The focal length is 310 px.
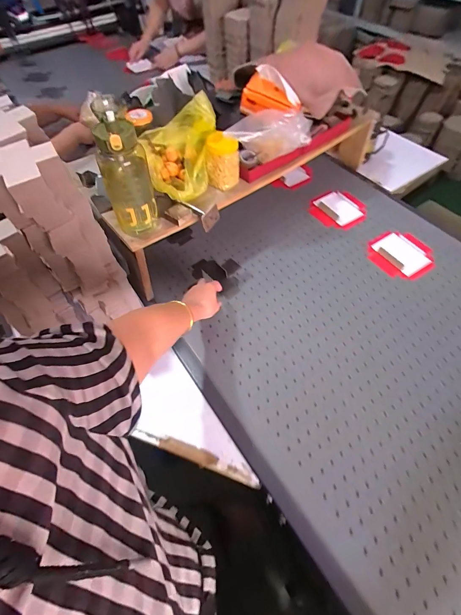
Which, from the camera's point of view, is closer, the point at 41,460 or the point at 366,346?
the point at 41,460

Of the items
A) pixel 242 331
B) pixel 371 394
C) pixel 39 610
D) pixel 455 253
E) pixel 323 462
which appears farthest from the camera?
pixel 455 253

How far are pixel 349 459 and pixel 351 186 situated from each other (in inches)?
34.38

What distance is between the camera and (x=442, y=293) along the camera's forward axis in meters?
0.789

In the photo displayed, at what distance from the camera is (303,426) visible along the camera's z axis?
0.614m

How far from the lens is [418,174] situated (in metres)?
1.098

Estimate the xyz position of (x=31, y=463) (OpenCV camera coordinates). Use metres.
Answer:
(-0.102, 0.080, 0.159)

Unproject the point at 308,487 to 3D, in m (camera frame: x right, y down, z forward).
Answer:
(0.141, 0.322, 0.557)

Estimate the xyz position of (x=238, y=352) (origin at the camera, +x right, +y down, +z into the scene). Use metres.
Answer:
(0.019, 0.102, 0.709)

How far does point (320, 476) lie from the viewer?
564mm

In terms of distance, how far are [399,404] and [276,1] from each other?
1.307 meters

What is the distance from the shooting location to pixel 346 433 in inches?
23.81

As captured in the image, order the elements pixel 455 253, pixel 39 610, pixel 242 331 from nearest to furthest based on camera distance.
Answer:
pixel 39 610 → pixel 242 331 → pixel 455 253

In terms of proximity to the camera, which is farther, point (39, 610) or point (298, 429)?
point (298, 429)

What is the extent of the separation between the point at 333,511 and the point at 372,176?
104.3 centimetres

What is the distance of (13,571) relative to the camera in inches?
5.22

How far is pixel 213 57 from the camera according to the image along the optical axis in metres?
1.395

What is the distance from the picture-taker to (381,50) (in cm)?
204.6

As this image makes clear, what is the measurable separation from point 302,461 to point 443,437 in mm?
278

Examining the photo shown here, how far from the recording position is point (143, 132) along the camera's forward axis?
0.720m

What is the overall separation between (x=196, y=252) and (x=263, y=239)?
20.3 cm

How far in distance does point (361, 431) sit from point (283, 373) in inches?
7.35
